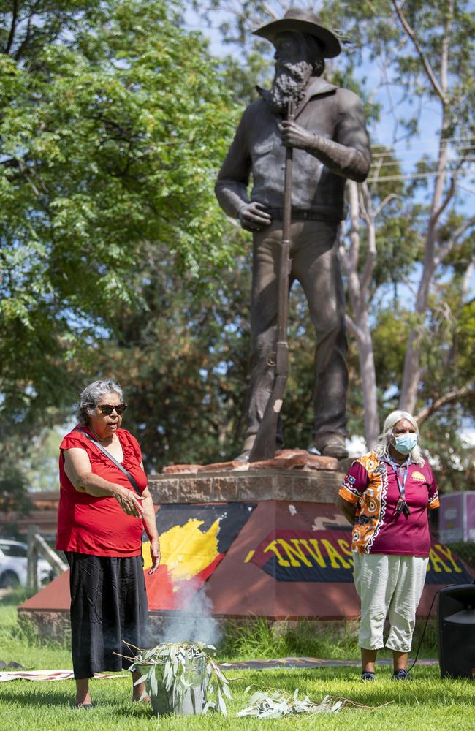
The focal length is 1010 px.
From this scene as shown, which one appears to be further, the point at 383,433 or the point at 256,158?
the point at 256,158

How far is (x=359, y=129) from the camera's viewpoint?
327 inches

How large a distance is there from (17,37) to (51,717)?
1501cm

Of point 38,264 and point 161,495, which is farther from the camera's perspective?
point 38,264

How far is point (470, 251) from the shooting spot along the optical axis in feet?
89.1

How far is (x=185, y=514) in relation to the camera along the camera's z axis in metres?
8.29

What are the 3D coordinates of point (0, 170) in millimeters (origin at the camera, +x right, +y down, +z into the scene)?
(-3408, -2799, 14547)

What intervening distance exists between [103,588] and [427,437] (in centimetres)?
2292

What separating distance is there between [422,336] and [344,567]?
15.3 m

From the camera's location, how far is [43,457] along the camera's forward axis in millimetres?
55312

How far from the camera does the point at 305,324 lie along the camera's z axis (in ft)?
86.2

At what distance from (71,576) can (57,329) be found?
39.5ft

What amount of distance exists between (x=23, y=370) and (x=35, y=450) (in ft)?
83.5

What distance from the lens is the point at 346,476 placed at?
18.8ft

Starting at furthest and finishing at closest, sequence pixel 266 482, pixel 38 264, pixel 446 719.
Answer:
pixel 38 264, pixel 266 482, pixel 446 719

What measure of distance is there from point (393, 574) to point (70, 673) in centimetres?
208

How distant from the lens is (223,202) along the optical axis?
8.86m

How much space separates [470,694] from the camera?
491 cm

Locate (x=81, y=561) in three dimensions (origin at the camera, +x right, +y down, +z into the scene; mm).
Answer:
(-751, 945, 4875)

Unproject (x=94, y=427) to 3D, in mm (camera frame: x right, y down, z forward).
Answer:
(-708, 306, 5020)

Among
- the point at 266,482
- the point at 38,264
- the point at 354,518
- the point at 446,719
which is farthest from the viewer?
the point at 38,264

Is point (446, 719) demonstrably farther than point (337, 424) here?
No

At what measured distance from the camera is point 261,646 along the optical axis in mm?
6797
